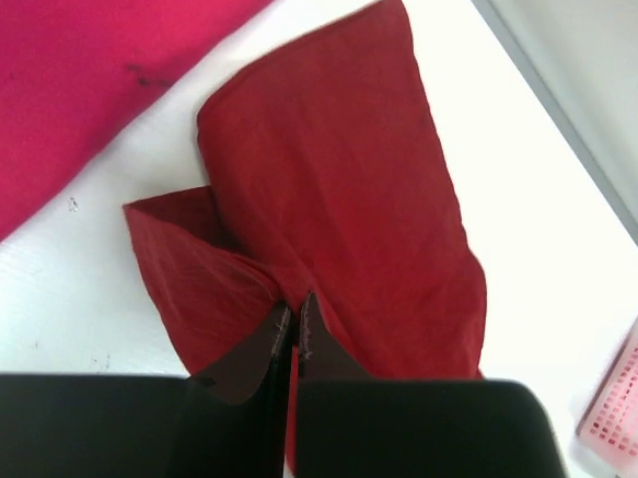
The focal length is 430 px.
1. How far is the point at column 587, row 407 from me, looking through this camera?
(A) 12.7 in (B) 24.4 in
(B)
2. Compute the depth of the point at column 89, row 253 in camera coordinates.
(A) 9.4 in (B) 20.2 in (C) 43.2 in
(A)
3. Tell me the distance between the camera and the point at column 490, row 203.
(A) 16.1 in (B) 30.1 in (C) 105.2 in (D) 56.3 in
(A)
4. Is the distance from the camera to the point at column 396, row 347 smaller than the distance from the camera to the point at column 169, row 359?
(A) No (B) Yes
(A)
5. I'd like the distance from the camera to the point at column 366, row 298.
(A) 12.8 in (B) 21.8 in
(A)
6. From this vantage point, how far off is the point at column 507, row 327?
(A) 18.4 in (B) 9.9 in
(A)
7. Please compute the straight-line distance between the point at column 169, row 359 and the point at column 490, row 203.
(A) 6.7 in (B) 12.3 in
(B)
